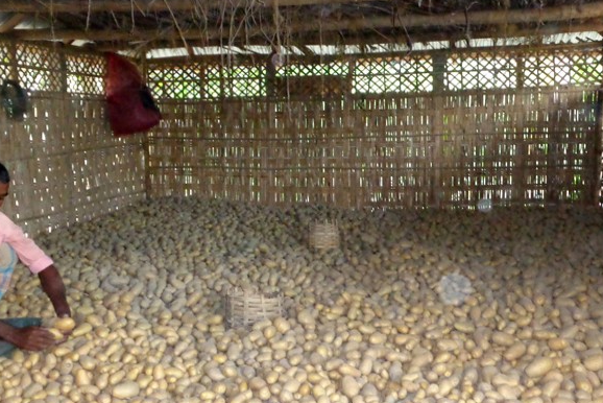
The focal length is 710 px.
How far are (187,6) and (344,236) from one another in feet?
6.16

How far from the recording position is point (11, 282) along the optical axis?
359cm

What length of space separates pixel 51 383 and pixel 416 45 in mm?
4223

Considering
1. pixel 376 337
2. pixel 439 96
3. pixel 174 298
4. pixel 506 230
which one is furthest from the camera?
pixel 439 96

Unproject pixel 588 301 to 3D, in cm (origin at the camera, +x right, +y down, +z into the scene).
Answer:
(127, 44, 309)

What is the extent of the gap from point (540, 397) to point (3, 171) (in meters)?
2.02

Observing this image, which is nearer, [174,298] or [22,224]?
[174,298]

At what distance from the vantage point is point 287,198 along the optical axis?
6252 millimetres

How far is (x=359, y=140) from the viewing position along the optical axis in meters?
6.08

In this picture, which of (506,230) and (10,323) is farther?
(506,230)

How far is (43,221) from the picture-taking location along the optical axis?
505 centimetres

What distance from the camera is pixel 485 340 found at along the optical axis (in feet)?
9.01

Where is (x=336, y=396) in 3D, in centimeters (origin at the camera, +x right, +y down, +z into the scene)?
(12, 66, 238)

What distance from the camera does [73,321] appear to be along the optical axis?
114 inches

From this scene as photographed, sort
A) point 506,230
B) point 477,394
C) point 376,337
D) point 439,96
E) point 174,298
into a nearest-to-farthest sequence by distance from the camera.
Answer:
point 477,394 < point 376,337 < point 174,298 < point 506,230 < point 439,96

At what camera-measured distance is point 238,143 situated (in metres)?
6.30

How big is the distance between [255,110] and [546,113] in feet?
8.00

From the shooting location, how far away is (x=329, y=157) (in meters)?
6.14

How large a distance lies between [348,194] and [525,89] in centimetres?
168

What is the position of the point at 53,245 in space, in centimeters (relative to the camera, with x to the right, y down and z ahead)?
(-158, 28, 456)

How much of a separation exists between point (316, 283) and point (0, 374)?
1.57 metres

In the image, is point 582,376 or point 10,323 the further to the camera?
point 10,323

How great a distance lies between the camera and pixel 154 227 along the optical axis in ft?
17.1
